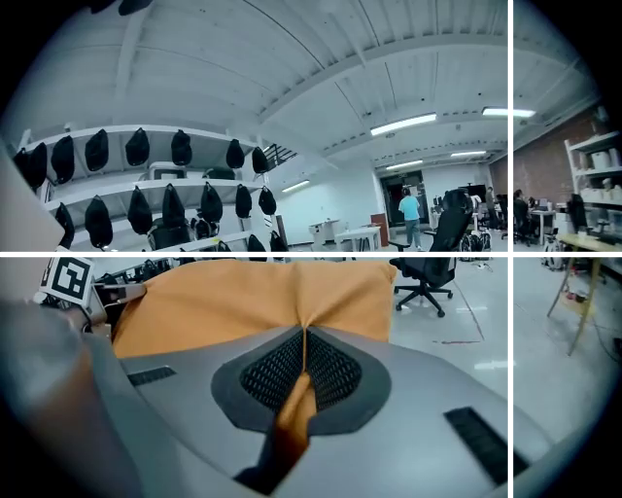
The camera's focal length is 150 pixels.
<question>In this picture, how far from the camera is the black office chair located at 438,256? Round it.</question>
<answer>0.9 meters</answer>
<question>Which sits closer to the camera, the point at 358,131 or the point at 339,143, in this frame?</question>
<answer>The point at 358,131</answer>
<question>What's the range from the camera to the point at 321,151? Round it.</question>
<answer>3.3 meters</answer>
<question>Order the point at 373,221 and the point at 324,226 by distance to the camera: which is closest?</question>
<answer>The point at 373,221</answer>
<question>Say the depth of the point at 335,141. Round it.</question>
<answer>2.9 meters</answer>
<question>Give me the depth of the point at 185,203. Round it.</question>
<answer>1.1 meters</answer>
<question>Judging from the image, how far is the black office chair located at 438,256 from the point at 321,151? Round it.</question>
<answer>3.6 meters</answer>
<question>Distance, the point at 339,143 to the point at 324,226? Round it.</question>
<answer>2.5 meters</answer>
